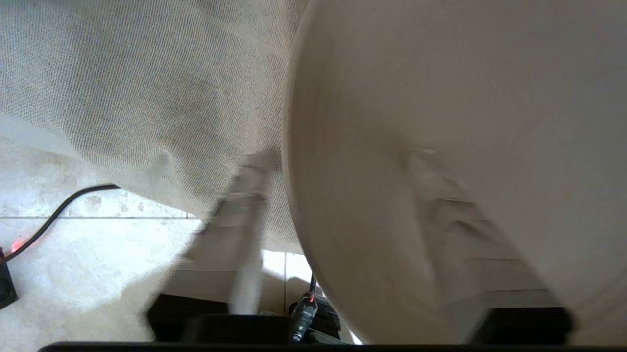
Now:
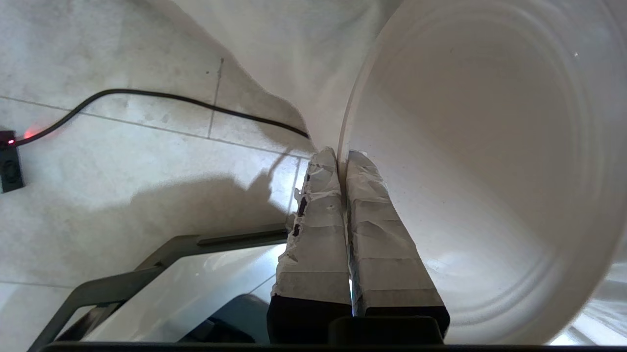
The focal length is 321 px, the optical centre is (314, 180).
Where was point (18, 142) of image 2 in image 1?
[6, 257]
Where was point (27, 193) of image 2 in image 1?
[21, 305]
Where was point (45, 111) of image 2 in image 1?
[26, 222]
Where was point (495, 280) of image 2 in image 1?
out of view
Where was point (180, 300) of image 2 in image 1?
out of view
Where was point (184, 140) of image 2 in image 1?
[163, 224]
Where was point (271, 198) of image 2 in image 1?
[264, 267]
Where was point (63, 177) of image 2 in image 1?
[53, 283]
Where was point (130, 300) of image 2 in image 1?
out of view
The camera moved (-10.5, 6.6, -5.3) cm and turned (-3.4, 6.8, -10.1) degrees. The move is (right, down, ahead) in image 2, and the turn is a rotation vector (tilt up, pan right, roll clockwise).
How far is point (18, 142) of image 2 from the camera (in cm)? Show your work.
Same point in image 1: (6, 257)
Lens distortion: small
Corrected for the turn = (6, 257) rotated by (3.4, -6.8, 10.1) degrees = (-83, 181)
Parallax in x = -83 - 18 = -101 px
Pixels from centre = -83 - 314 = -397 px
Depth = (focal length · move right - pixels from centre · move ahead) / parallax = (321 · (-10.5) - (-397) · (-5.3)) / (-101) = (-3370.5 - 2104.1) / (-101) = -5474.6 / (-101) = 54.2 cm
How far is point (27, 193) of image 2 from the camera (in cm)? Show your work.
Same point in image 1: (21, 305)
Lens distortion: small
Corrected for the turn = (21, 305) rotated by (3.4, -6.8, 10.1) degrees = (-70, 236)
Parallax in x = -70 - 27 = -97 px
Pixels from centre = -70 - 314 = -384 px
Depth = (focal length · move right - pixels from centre · move ahead) / parallax = (321 · (-10.5) - (-384) · (-5.3)) / (-97) = (-3370.5 - 2035.2) / (-97) = -5405.7 / (-97) = 55.7 cm
